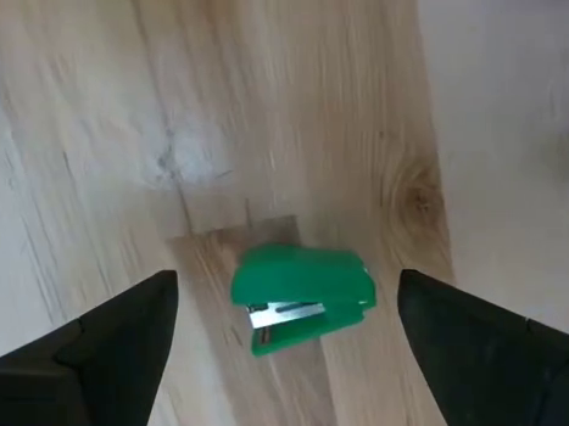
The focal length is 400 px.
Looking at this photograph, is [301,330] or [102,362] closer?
[102,362]

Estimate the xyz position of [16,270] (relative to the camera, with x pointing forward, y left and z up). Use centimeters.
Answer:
(12.2, 8.8, -1.9)

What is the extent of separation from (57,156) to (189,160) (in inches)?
1.62

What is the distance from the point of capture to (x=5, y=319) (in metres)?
0.125

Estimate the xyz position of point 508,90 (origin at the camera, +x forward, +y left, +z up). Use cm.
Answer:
(11.4, -6.2, 3.4)

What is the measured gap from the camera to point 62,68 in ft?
0.367

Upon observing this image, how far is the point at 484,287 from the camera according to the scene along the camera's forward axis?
124mm

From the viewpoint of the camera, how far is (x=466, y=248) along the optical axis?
0.399 feet

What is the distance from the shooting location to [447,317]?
8.6 cm

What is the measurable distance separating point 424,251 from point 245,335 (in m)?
0.061

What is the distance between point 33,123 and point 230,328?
88 millimetres

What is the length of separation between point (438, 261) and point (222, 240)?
0.215ft

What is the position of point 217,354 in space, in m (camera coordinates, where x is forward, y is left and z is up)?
(0.127, 0.022, -0.047)

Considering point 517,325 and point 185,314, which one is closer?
point 517,325

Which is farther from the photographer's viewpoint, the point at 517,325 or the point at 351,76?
the point at 351,76

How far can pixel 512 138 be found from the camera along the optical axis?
0.381 feet

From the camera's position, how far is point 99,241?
0.396 ft

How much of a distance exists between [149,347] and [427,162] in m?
0.089

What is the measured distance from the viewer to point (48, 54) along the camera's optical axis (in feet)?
0.364

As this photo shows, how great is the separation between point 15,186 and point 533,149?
0.509ft

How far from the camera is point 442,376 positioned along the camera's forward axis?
3.49 inches
